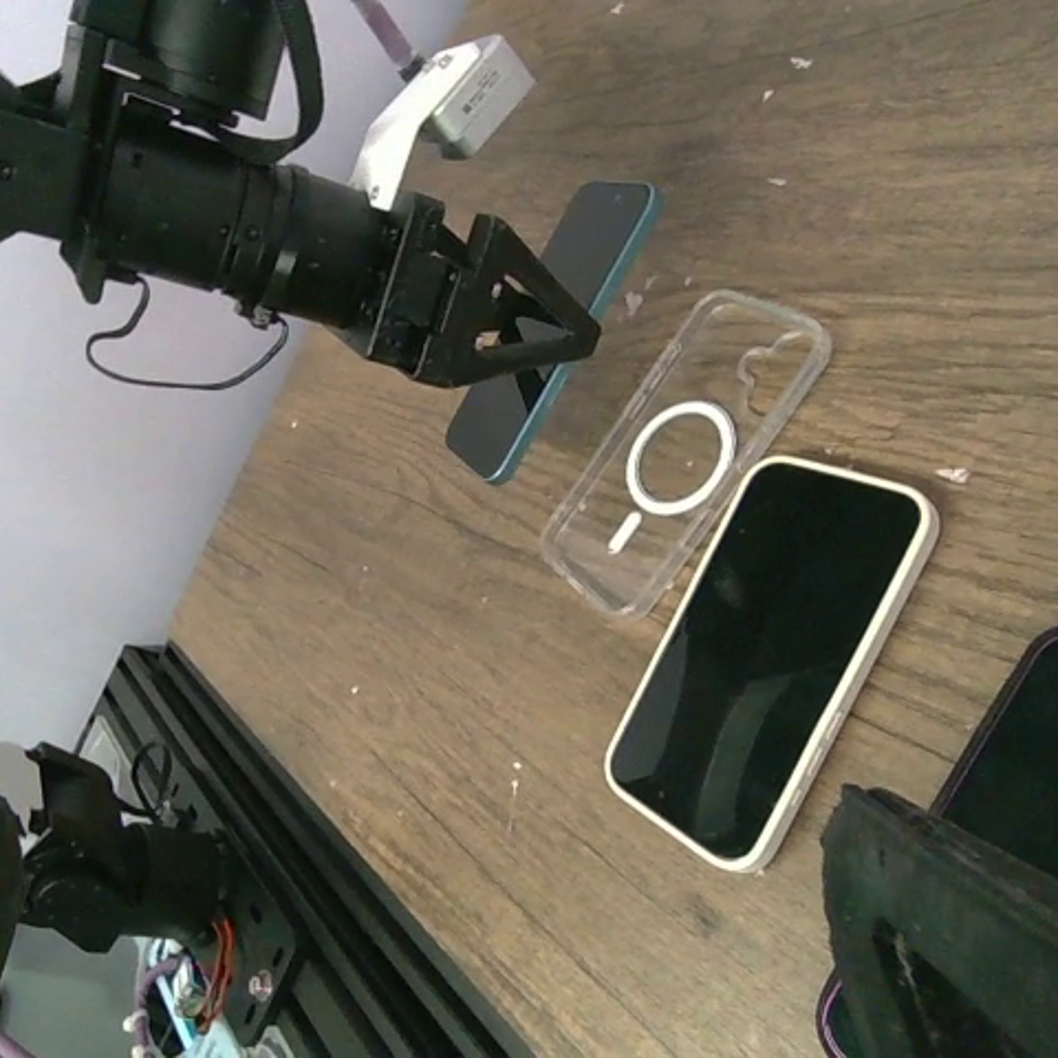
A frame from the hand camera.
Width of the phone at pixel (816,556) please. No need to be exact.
~7 centimeters

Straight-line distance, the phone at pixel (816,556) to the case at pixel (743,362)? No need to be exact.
~11 centimeters

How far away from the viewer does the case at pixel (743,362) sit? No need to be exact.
~39 centimeters

